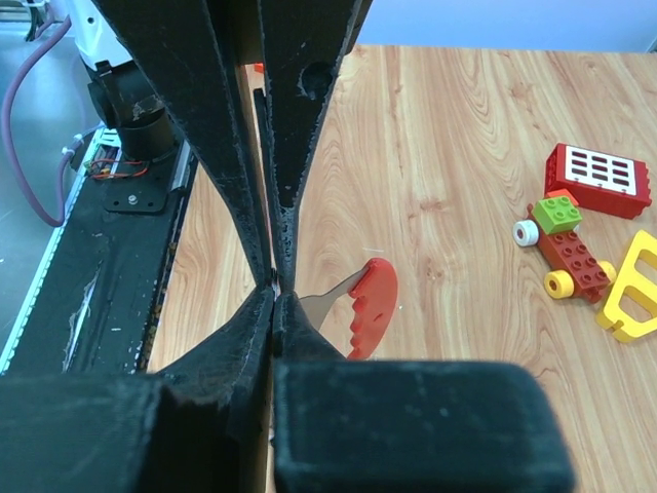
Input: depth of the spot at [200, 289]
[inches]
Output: 17.4 in
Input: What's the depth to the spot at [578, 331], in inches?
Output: 17.5 in
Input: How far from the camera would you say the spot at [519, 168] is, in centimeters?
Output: 56.2 cm
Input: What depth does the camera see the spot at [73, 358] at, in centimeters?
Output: 39.1 cm
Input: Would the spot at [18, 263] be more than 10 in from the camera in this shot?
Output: yes
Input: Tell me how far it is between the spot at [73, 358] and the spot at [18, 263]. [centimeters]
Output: 13.5 cm
